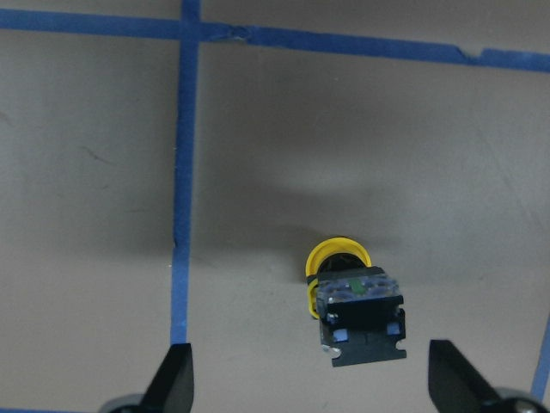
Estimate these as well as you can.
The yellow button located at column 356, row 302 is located 0.029 meters from the end effector's fingertips.
